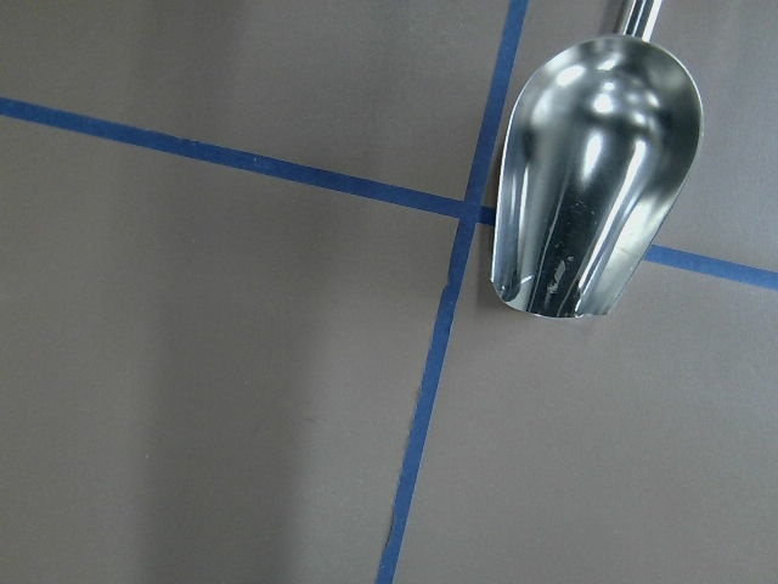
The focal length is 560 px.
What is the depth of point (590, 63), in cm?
28.6
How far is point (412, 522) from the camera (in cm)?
33.4
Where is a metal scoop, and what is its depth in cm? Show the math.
Location: (596, 169)
Opposite edges: (510, 119), (677, 195)
Size in pixels = sqrt((677 - 510)**2 + (195 - 119)**2) = 183 px
True size ~ 9.6 cm
Distance = focal length * true size / size in pixels = 560 * 9.6 / 183 = 29.4 cm
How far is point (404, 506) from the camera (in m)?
0.334
